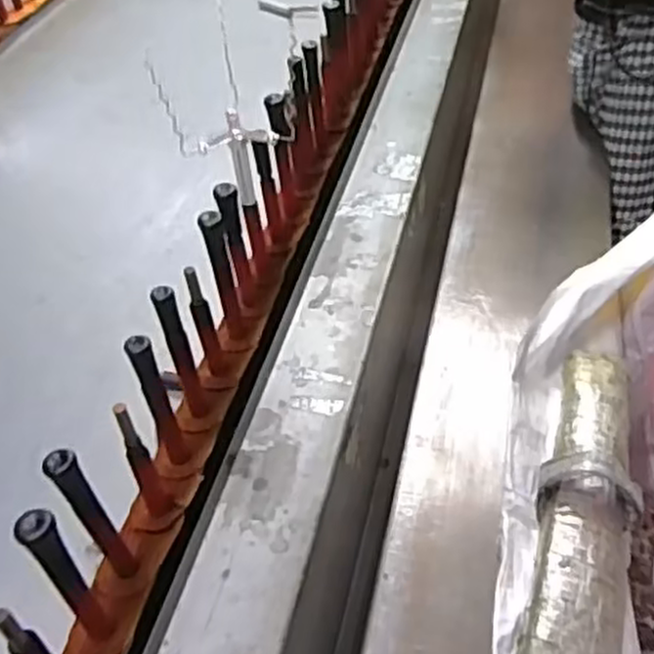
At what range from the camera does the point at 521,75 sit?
1.58 meters

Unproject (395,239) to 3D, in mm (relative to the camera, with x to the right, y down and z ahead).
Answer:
(85, -103, 897)

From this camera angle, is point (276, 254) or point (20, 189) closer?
point (276, 254)

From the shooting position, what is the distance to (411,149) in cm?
103.5

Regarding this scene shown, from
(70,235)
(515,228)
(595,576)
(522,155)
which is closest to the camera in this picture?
(595,576)

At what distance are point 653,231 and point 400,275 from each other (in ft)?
1.17

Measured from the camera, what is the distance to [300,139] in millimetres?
923

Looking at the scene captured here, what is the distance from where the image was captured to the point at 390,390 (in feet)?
3.05

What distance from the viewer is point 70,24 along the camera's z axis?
4.490ft

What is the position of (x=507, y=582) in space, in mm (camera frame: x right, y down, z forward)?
(184, 257, 745)

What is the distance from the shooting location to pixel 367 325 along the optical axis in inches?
31.28

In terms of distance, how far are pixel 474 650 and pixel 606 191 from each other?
0.81 metres

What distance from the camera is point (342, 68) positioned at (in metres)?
1.03

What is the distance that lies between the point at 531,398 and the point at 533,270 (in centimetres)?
27.9

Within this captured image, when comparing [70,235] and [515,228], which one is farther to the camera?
[515,228]

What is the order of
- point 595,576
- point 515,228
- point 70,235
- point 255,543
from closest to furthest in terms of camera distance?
1. point 255,543
2. point 595,576
3. point 70,235
4. point 515,228

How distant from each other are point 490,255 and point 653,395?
1.212ft

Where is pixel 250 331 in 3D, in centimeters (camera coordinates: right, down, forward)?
(-7.3, 0.6, 78.1)

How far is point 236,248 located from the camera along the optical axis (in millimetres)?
746

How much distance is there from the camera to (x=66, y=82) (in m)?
1.22

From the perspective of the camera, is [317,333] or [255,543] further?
[317,333]

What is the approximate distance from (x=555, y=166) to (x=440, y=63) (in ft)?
0.88

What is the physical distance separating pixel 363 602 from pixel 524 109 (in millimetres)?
1046
